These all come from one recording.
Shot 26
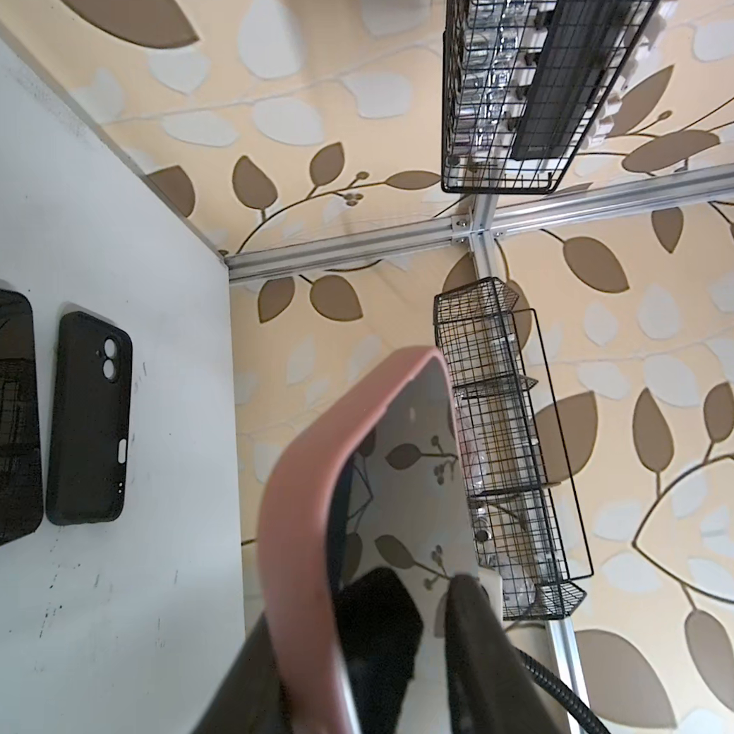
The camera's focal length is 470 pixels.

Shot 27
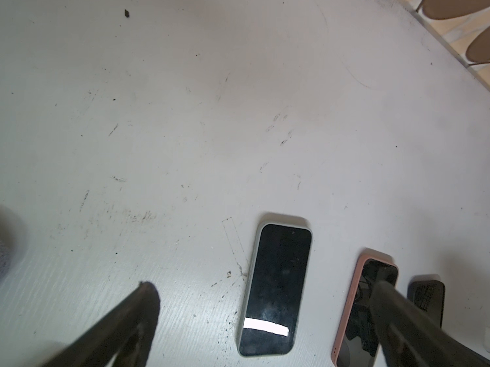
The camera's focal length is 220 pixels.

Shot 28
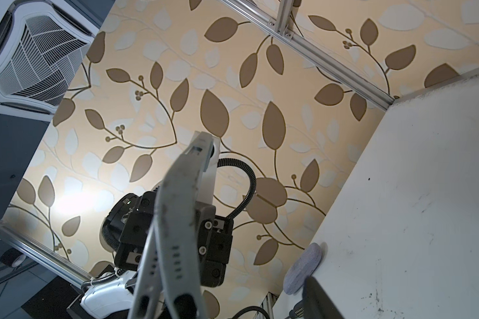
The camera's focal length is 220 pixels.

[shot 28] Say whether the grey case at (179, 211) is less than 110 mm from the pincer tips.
Yep.
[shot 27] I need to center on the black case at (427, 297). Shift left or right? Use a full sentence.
Horizontally, the black case at (427, 297) is offset from the gripper to the right.
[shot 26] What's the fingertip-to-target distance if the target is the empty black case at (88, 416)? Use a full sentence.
The gap between the jaw tips and the empty black case at (88, 416) is about 363 mm.
